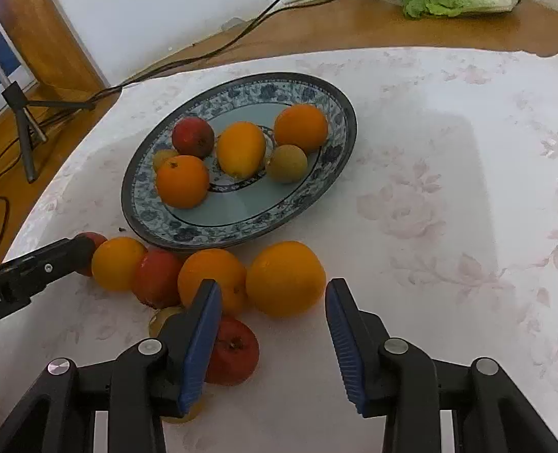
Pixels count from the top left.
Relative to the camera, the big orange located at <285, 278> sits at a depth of 0.132 metres.
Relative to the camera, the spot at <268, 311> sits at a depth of 0.137 metres.
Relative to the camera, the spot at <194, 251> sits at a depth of 0.162 metres.
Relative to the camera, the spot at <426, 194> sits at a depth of 0.164 metres.
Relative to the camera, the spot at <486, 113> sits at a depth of 0.181 metres.
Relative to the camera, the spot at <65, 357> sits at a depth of 0.164 metres.
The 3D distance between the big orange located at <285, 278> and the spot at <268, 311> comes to 0.018 metres.
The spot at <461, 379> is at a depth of 0.067 metres.
